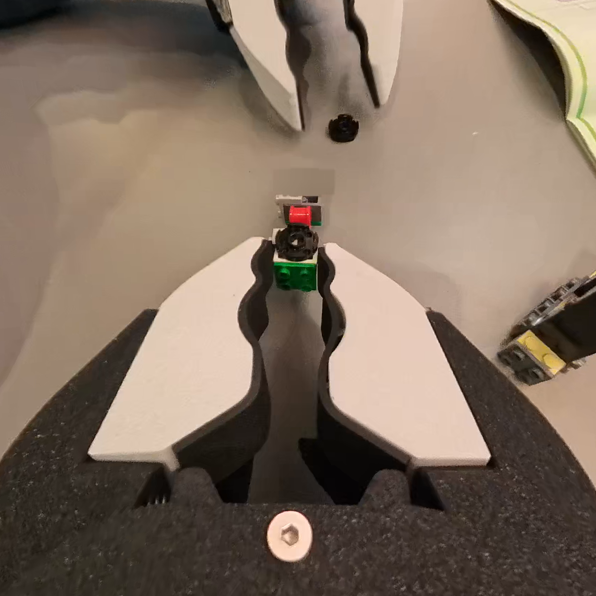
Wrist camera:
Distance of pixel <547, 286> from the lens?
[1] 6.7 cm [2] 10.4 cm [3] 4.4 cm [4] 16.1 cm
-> [4]
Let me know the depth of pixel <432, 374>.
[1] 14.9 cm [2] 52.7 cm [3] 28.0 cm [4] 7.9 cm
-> [4]
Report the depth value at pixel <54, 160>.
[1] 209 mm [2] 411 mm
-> [1]
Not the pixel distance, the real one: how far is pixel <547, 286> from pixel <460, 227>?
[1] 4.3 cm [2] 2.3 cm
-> [1]
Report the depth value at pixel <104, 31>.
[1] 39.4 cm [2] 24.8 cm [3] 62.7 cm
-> [2]
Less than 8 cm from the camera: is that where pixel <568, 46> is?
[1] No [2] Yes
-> [1]
